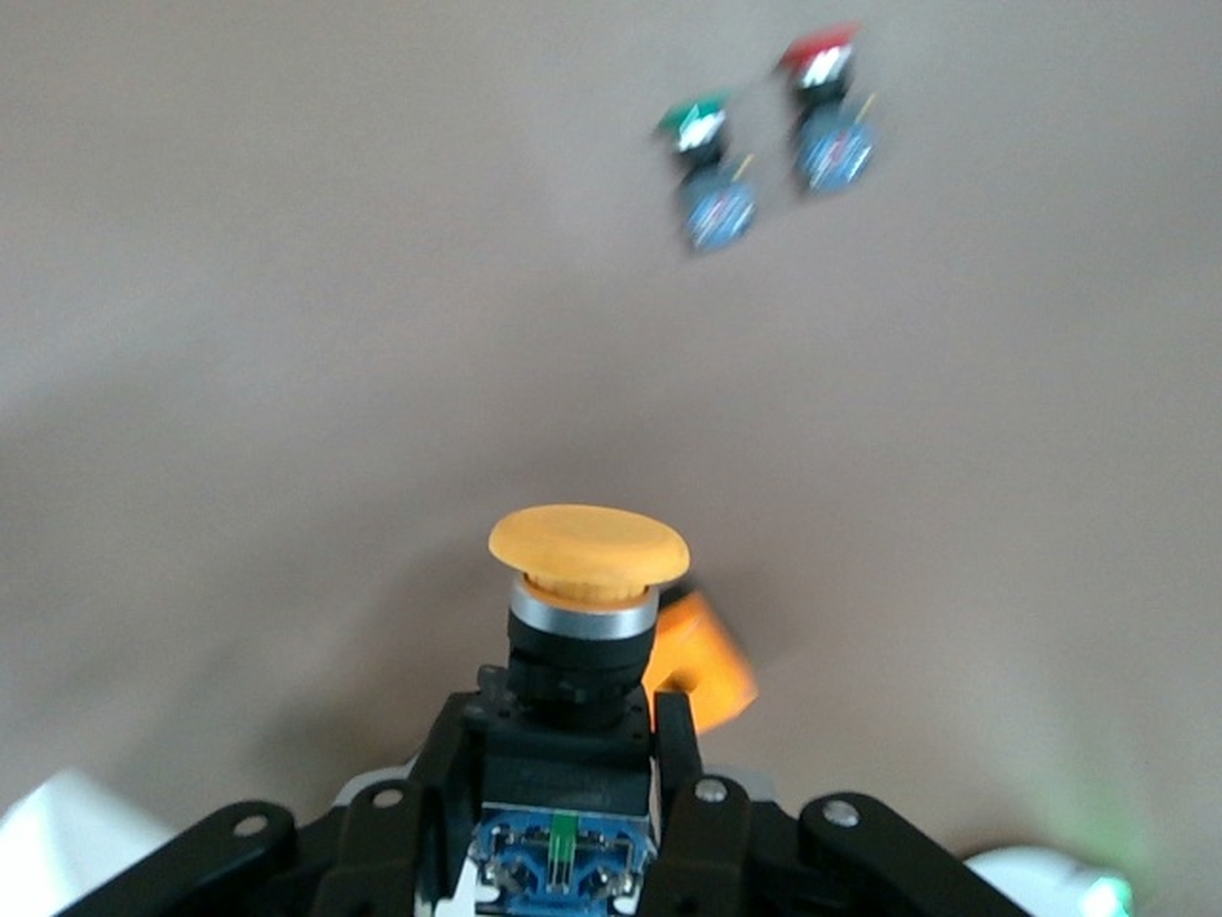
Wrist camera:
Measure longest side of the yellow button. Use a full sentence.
The real-world length of the yellow button comes to approximately 4.0 cm.

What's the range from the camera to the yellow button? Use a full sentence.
The camera sees the yellow button at a depth of 14.7 cm.

